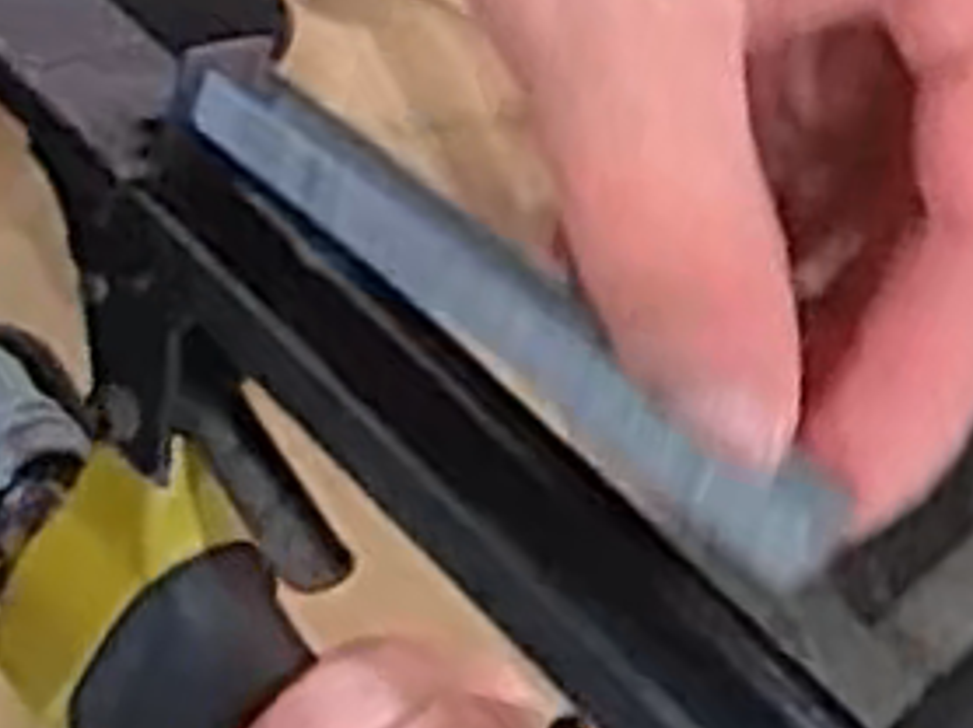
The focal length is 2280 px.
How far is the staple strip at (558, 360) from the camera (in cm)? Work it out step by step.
Edges: (194, 86), (828, 557)
True span ≈ 9.7 cm
Span in pixels = √((828 − 194)² + (557 − 86)²) = 790 px
Depth = focal length × true span ÷ span in pixels = 2280 × 9.7 ÷ 790 = 28.0 cm
